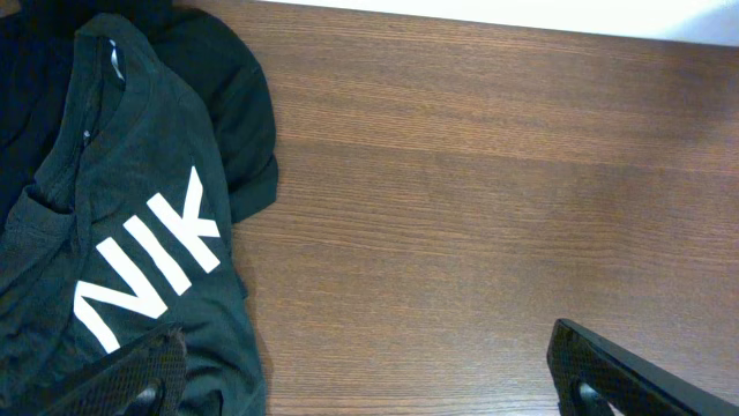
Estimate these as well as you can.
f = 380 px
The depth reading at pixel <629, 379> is 2.6 in.
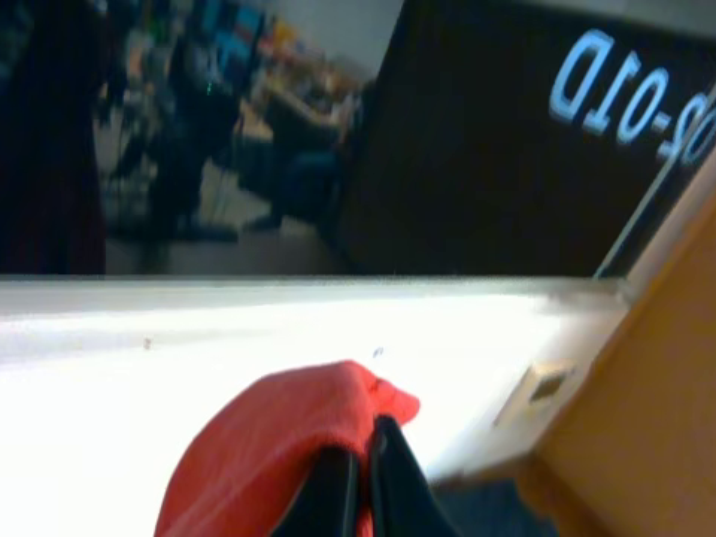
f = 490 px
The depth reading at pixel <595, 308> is 30.4 in.
